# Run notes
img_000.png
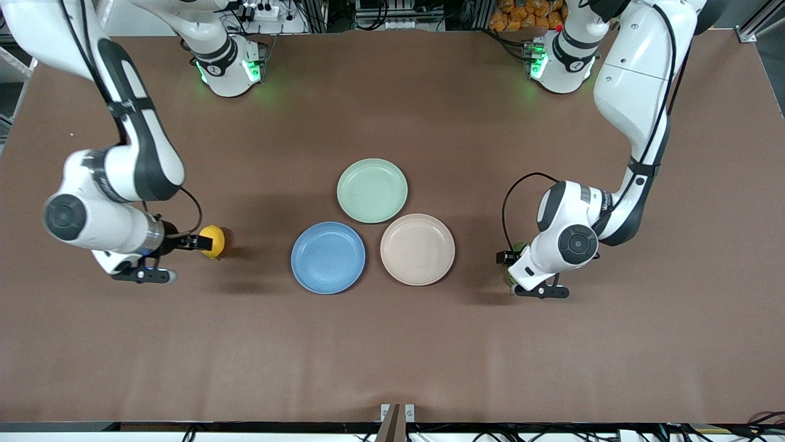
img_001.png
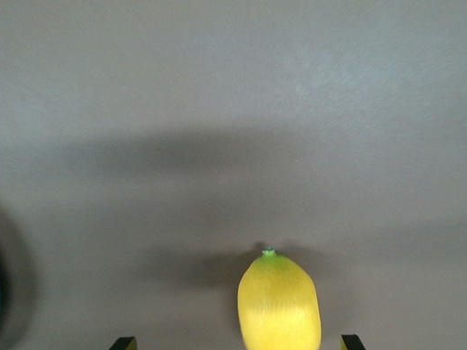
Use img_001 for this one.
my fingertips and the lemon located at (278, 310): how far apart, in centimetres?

7.0

